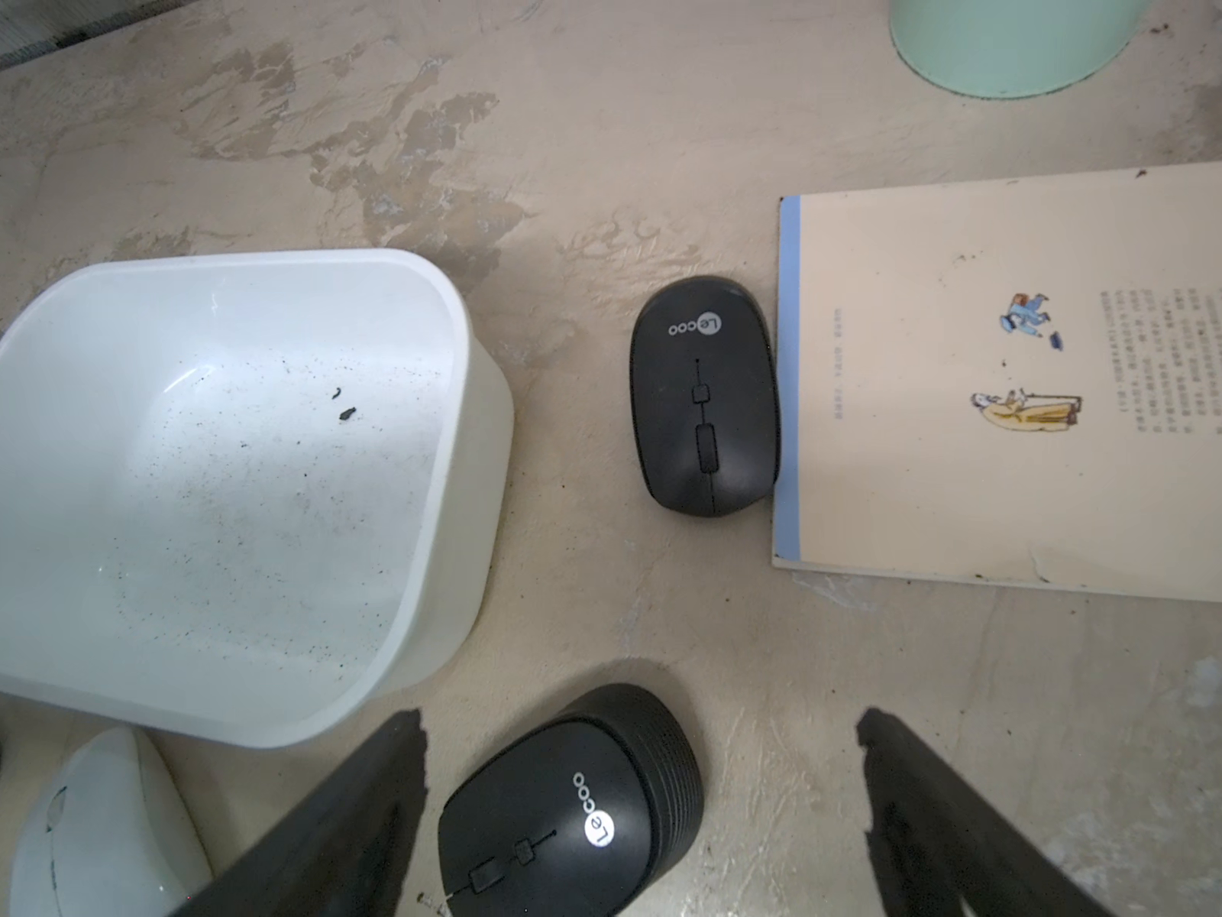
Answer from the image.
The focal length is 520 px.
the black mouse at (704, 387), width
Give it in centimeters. 5.7
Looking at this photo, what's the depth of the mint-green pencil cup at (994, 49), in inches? 8.8
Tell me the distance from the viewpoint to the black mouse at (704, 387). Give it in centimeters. 19.8
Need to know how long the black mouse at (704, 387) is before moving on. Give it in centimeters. 9.1
